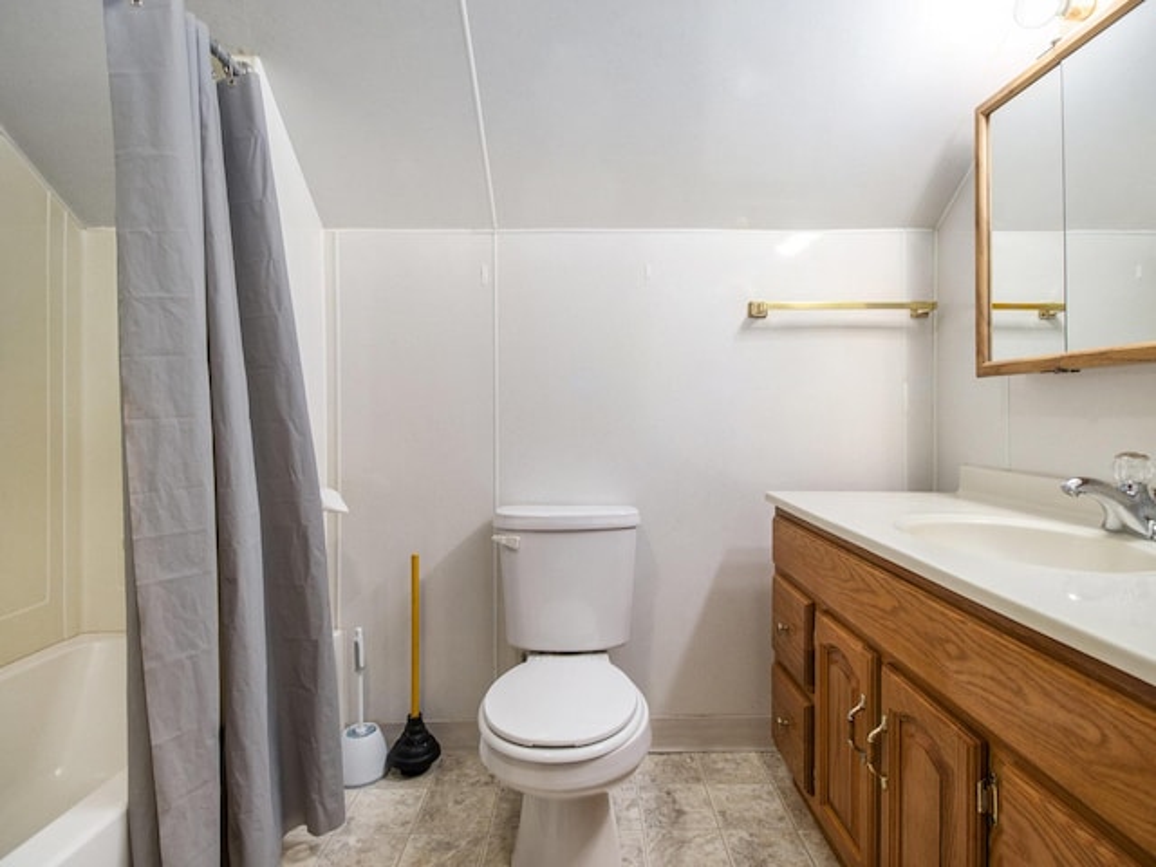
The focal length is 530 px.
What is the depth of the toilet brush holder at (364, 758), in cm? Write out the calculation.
Endpoints: (364, 721), (364, 786)
True size ≈ 19.2 cm
Size in the image = 786 − 721 = 65 px
Distance from the camera = focal length × true size ÷ size in the image = 530 × 19.2 ÷ 65 = 156.6 cm
